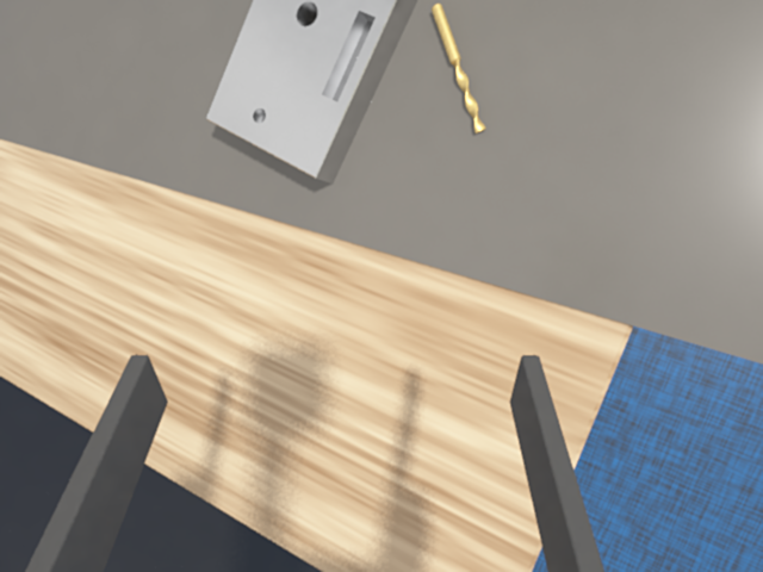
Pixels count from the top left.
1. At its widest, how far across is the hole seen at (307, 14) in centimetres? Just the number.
1
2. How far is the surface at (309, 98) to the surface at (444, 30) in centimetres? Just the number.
6
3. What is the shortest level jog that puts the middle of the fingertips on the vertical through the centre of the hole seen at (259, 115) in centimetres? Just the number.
12
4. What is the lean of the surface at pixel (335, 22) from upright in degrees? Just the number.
90
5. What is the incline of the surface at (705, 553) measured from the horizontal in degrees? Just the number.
0
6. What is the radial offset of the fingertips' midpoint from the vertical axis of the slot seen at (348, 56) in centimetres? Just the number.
12
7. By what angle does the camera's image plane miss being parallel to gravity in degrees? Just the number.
69
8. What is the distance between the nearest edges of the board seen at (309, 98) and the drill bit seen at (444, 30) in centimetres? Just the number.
1
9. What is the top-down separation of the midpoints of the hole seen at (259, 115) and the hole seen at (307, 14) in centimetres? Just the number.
5
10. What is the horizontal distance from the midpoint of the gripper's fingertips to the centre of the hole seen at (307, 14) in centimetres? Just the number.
14
